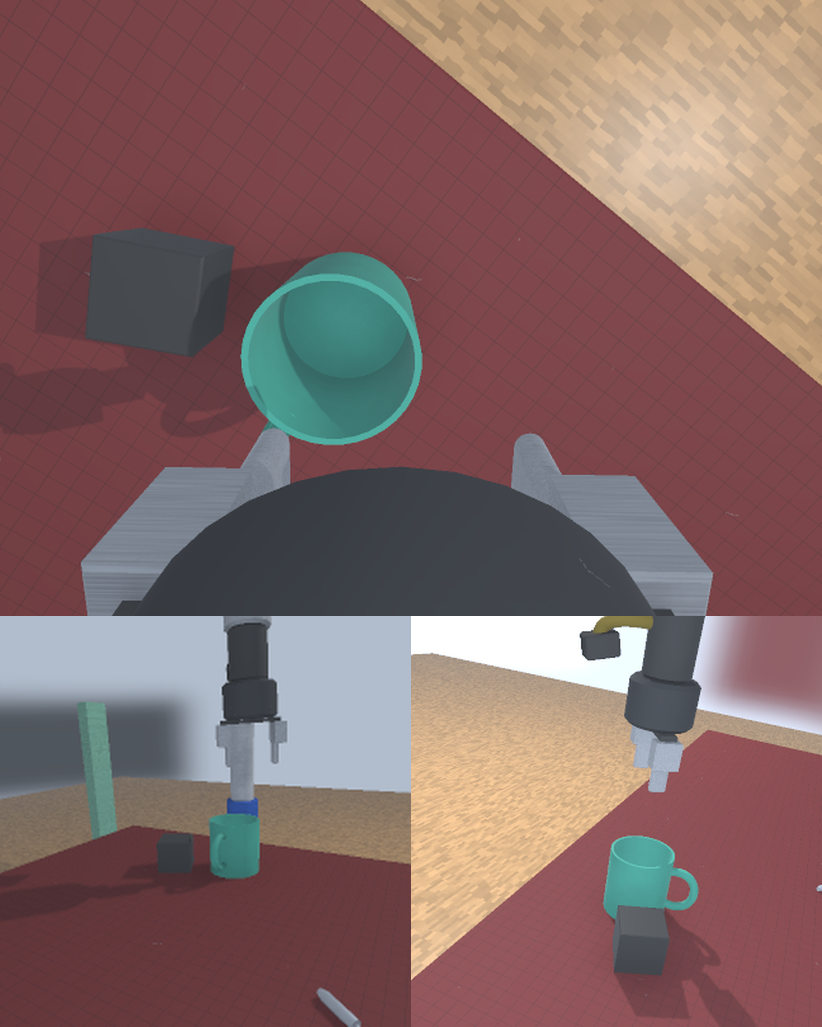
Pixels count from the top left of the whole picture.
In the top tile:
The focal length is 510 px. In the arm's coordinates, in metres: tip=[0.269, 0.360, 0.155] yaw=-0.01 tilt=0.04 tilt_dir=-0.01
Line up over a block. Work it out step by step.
Block: at (156, 290)
Going straight down, the gripper lands at: (394, 320)
Error right in the picture: about -0.114 m
Error up in the picture: about 0.025 m
Picture right, in the arm's axes = (cos(yaw), sin(yaw)) = (cos(-0.01), sin(-0.01)) = (1.000, -0.010)
Picture up, in the arm's axes = (-sin(yaw), cos(yaw)) = (0.010, 1.000)
Move = error right * picture right + error up * picture up = -0.114 * (1.000, -0.010) + 0.025 * (0.010, 1.000) = (-0.114, 0.026) m
Target = tip + move = (0.269, 0.360) + (-0.114, 0.026) = (0.155, 0.386) m
Distance to move = sqrt((-0.114)^2 + 0.026^2) = 0.117 m
Already lined up (within 0.02 m)? 0.117 >= 0.02, so no
